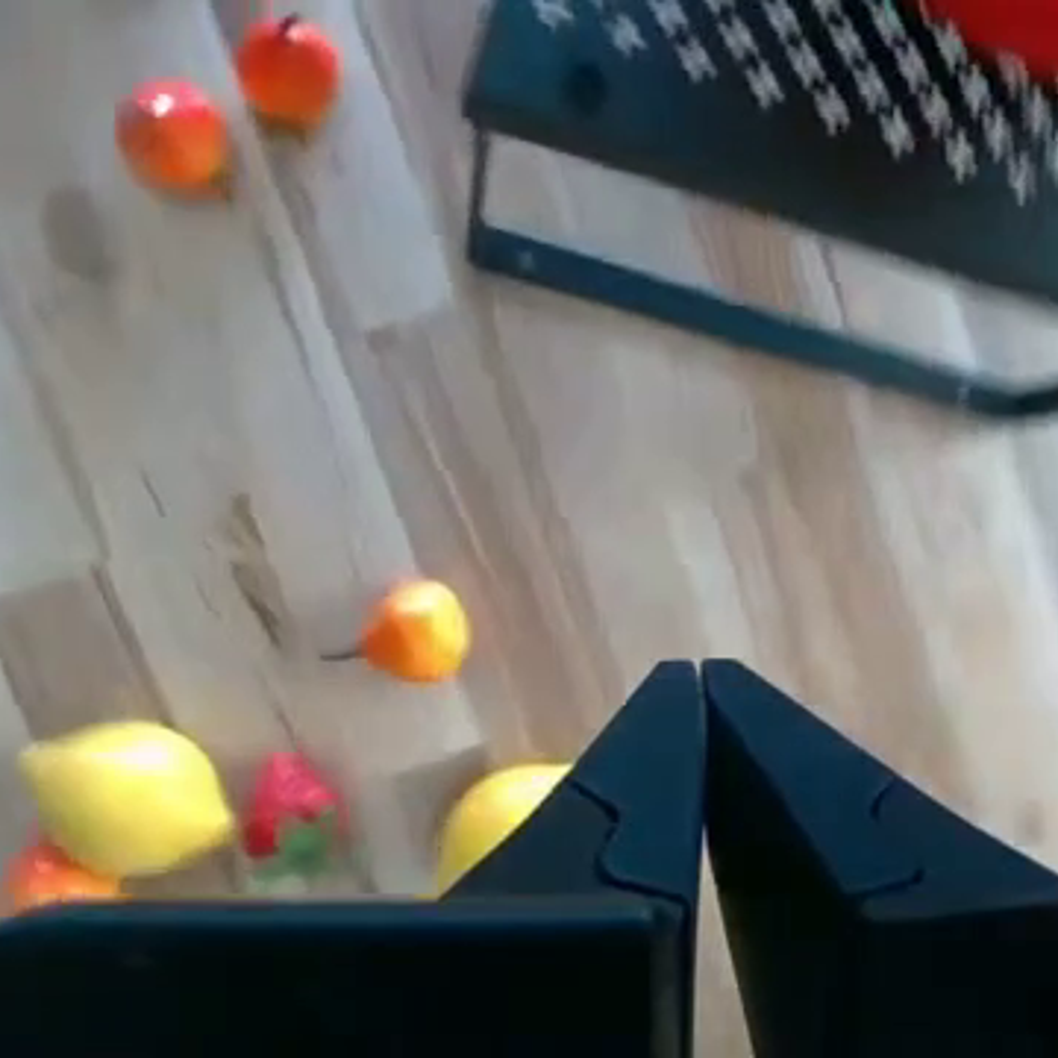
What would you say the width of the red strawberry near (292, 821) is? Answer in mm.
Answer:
30 mm
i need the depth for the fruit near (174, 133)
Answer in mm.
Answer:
289 mm
